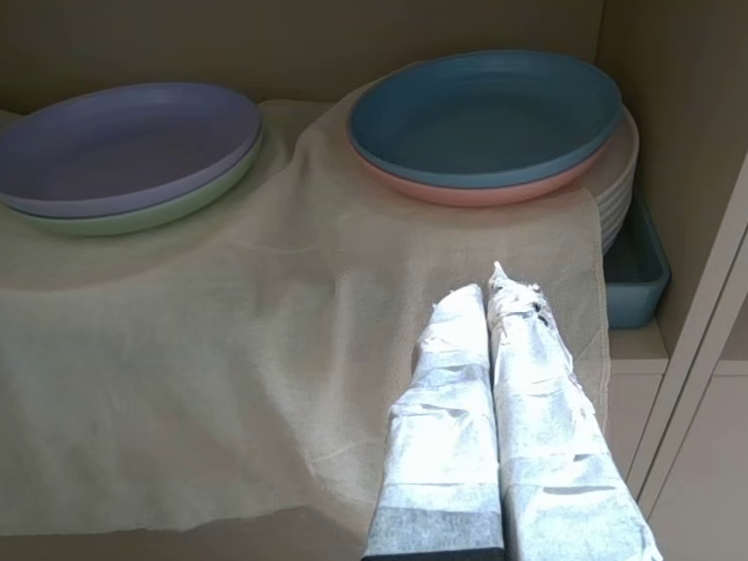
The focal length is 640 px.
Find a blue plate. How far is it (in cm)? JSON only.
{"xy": [486, 119], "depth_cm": 50.1}
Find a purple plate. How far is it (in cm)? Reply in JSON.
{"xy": [126, 146], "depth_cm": 49.7}
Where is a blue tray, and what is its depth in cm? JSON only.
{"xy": [635, 265], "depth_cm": 45.1}
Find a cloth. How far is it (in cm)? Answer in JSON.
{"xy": [139, 380], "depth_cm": 41.2}
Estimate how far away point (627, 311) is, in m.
0.43
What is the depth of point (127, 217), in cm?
40.5
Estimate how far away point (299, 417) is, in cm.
41.8
